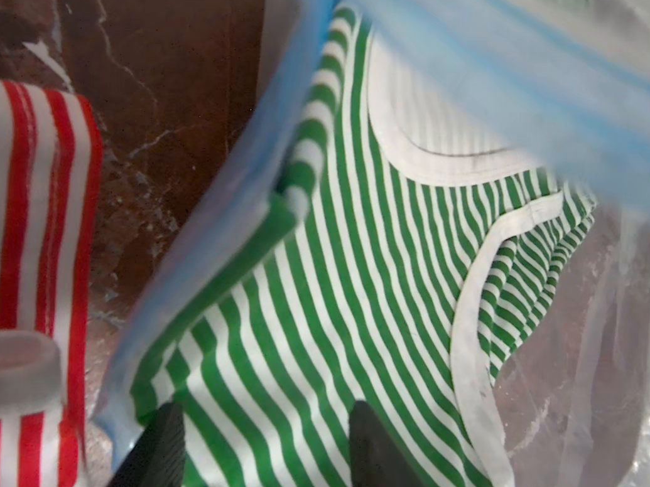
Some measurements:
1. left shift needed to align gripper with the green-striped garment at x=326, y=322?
nope
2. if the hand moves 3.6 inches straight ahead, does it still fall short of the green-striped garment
nope
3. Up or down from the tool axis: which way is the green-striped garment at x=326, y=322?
down
